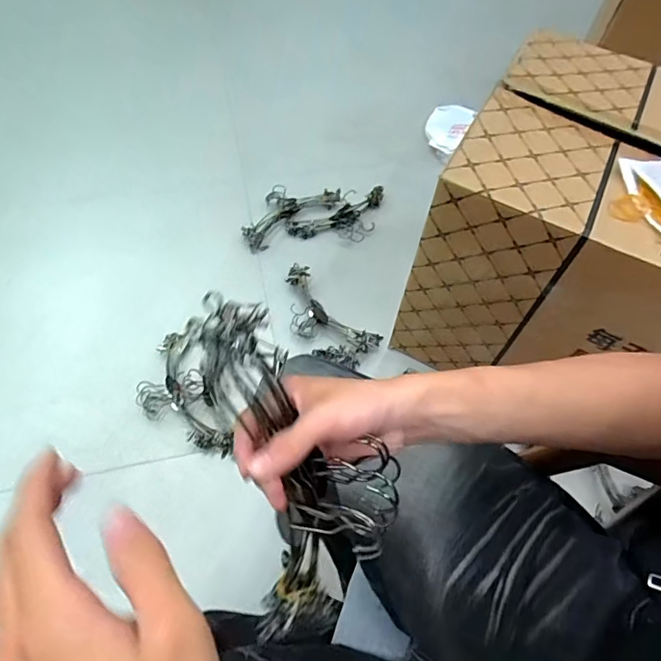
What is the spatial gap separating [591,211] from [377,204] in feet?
2.248

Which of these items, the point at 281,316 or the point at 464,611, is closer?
the point at 464,611

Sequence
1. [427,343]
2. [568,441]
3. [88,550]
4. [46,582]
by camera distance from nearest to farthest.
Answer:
[46,582]
[568,441]
[88,550]
[427,343]

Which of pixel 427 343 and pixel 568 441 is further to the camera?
pixel 427 343

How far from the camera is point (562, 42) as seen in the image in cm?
87.9

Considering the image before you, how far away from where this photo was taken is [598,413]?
37.2 cm

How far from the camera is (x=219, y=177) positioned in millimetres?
1329

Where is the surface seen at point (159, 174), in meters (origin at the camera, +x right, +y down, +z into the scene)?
(-0.501, -0.458, 1.415)

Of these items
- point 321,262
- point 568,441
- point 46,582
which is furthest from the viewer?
point 321,262

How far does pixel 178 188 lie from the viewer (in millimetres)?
1331

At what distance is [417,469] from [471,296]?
45.6 centimetres

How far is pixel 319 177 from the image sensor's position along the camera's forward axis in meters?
1.473

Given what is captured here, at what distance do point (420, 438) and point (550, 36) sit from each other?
0.855m

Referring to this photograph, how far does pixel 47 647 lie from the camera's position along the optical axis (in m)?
0.182

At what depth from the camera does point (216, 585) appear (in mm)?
892

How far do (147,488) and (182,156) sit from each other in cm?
93.7

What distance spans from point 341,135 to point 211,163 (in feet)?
1.270

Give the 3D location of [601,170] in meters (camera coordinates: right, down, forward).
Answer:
(0.415, -0.245, 0.739)

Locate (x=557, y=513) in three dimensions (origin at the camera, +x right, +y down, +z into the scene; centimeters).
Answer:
(21.5, 17.4, 45.8)

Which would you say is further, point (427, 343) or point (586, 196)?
point (427, 343)

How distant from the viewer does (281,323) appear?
1101 mm

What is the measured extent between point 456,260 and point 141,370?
0.725 m

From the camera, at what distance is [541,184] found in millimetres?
717
